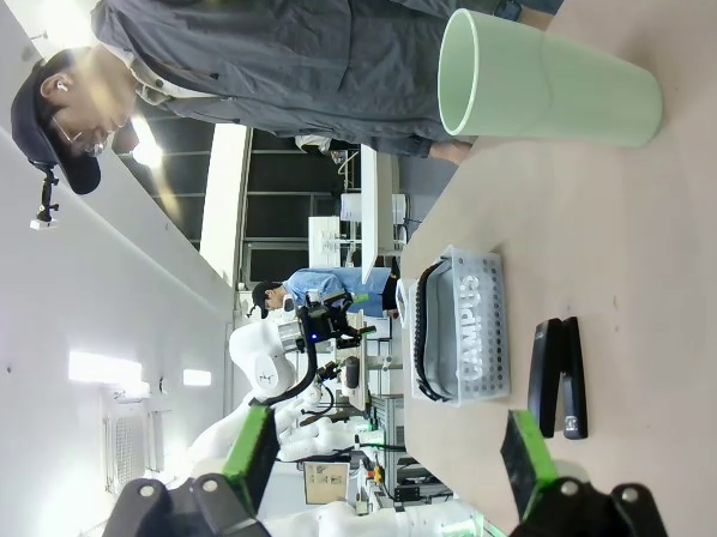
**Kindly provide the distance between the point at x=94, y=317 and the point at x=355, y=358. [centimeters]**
approx. 172.9 cm

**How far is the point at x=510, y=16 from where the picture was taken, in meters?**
approx. 0.517 m

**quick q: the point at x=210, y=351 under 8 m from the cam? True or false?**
true

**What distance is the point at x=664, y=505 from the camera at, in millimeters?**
approx. 225 mm

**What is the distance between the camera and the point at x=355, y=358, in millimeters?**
approx. 2430 mm

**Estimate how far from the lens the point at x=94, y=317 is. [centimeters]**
approx. 245.5 cm

